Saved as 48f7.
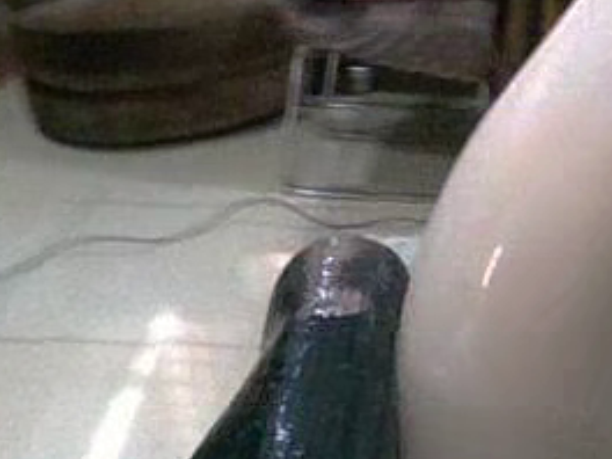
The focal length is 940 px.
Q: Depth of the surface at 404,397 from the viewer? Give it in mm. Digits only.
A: 75
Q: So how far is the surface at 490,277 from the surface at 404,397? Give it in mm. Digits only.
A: 15
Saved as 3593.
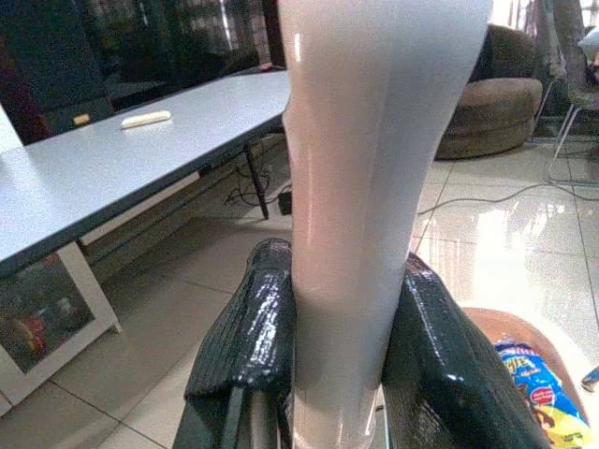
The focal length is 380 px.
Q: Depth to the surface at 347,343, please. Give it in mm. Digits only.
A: 72
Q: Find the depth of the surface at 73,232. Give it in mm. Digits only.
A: 475
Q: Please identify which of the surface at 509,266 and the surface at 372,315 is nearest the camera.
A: surface at 372,315
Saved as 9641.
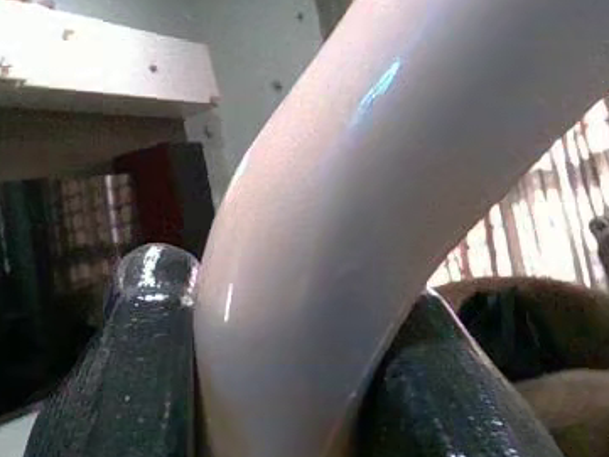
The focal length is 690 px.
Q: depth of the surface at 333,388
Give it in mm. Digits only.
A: 67
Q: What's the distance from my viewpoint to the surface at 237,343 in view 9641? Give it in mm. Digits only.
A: 67
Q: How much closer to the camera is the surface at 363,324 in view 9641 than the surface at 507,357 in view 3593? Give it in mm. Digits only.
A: 404
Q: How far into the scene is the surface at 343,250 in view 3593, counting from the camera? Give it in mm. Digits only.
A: 61
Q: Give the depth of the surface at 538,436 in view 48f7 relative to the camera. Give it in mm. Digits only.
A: 65
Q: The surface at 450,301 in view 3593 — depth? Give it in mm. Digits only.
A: 74
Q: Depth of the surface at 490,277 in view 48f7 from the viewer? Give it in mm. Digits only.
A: 64
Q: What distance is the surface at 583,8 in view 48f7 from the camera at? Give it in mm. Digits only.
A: 64
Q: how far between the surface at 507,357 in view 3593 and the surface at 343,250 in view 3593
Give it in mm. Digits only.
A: 503
